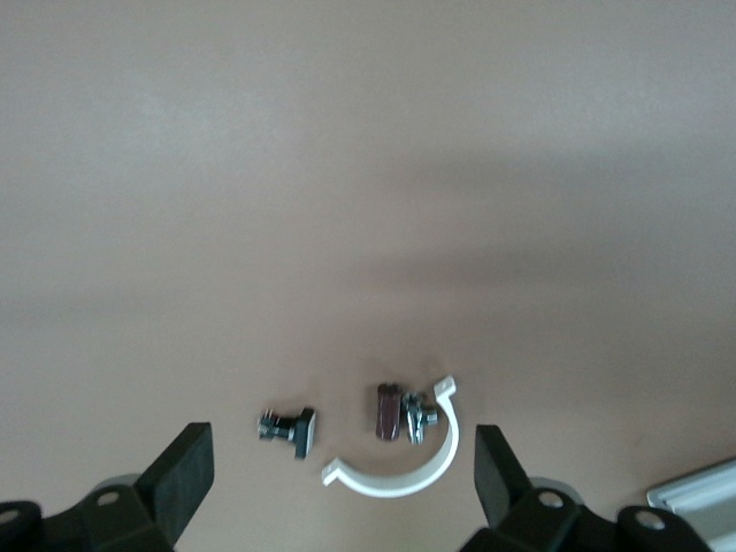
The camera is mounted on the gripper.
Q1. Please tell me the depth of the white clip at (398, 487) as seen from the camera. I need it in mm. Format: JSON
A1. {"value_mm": 549}

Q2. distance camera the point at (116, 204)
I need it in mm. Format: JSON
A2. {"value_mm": 449}

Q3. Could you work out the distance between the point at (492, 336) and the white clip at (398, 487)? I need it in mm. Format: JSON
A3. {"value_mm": 221}

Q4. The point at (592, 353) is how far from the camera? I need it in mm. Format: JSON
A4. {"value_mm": 528}

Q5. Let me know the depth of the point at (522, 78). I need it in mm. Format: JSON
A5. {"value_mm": 436}

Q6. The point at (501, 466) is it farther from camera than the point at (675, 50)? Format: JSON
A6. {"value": false}

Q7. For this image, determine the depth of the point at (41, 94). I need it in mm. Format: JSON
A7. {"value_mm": 417}

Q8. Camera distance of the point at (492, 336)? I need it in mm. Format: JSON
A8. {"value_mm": 514}

